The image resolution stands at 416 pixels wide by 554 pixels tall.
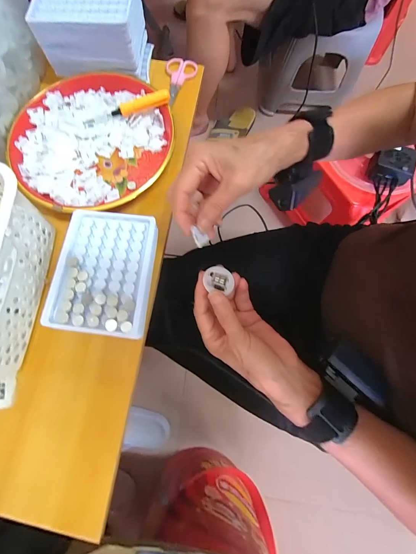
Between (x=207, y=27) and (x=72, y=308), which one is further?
(x=207, y=27)

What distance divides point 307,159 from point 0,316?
0.333m

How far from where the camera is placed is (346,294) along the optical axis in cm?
32.3

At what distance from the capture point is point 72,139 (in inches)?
12.65

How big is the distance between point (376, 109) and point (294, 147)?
11.6 centimetres

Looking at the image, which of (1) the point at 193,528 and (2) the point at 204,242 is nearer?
(2) the point at 204,242

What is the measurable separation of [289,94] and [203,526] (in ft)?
3.736

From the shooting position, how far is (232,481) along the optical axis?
63.3 cm

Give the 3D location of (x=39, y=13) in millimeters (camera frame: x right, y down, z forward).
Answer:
(-216, -338, 270)

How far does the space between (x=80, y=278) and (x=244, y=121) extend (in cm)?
91.0

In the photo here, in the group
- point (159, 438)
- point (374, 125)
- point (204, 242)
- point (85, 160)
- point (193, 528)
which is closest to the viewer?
point (204, 242)

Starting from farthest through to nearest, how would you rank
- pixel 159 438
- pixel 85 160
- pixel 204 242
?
pixel 159 438 → pixel 85 160 → pixel 204 242

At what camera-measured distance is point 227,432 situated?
2.541ft

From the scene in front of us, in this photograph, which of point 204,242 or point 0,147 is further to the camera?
point 0,147

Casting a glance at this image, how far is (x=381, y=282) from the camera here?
30.8 cm

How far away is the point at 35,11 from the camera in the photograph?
0.890 ft

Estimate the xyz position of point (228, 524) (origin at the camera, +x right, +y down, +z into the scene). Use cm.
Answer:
(2.7, 39.0, 49.2)

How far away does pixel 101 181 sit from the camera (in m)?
0.319

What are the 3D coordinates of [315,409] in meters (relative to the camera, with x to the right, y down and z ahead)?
(0.094, 0.113, 0.263)

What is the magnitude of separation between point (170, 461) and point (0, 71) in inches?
34.46

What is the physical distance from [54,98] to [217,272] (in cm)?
34.3

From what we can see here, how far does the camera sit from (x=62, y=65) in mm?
322

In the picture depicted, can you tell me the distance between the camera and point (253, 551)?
0.458 metres
